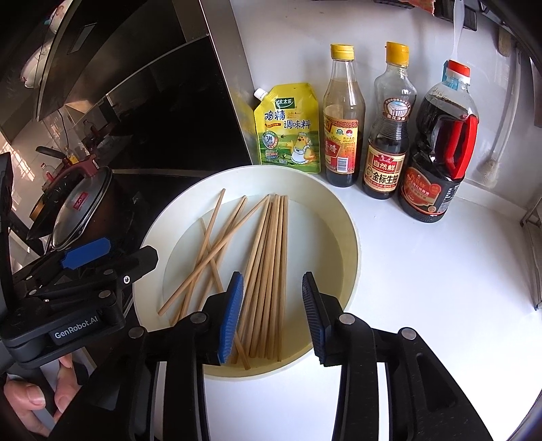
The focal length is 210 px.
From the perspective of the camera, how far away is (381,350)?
6.4cm

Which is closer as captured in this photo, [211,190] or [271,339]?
[271,339]

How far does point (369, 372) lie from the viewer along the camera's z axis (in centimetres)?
4.8

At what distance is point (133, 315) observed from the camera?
284 mm

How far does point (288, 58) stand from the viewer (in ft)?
0.855

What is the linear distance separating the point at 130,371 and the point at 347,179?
37.6cm

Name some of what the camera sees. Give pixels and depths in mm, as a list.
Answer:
- white desk (440, 288): 222 mm

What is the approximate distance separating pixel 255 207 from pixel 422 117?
0.290m

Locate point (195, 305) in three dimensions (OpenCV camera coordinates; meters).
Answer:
(-0.104, 0.100, 0.256)

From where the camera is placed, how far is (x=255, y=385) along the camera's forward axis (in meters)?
0.204

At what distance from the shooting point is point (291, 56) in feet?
0.837

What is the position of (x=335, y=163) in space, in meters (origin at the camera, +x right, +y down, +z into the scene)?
(0.104, -0.111, 0.321)

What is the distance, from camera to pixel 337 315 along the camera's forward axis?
80 mm

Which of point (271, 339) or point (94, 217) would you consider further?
point (94, 217)

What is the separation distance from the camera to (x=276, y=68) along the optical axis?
28.3cm

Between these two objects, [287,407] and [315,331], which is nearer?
[315,331]

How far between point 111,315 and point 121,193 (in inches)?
13.21

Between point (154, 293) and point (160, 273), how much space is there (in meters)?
0.038
